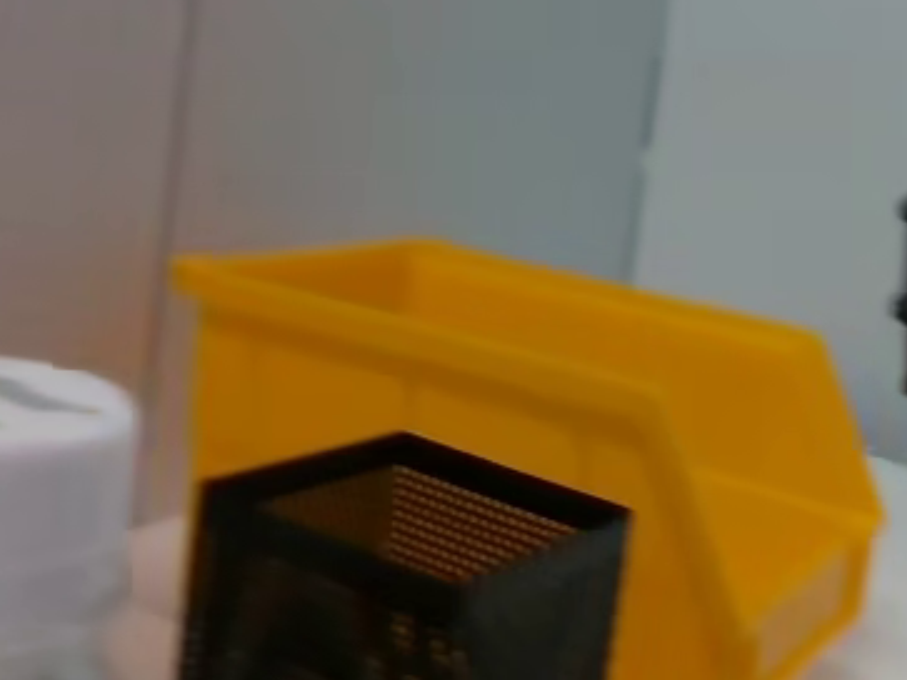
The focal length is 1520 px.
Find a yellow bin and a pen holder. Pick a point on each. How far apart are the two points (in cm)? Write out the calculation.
Yellow bin: pixel (705, 418), depth: about 57.4 cm
Pen holder: pixel (401, 596), depth: about 30.6 cm
Difference across the image: about 6.7 cm
Depth difference = 57.4 - 30.6 = 26.8 cm
Distance = sqrt(difference across the image^2 + depth difference^2) = sqrt(6.7^2 + 26.8^2) = 27.6 cm
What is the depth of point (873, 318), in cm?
95.5
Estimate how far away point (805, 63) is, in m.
0.951
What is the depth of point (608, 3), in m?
0.891
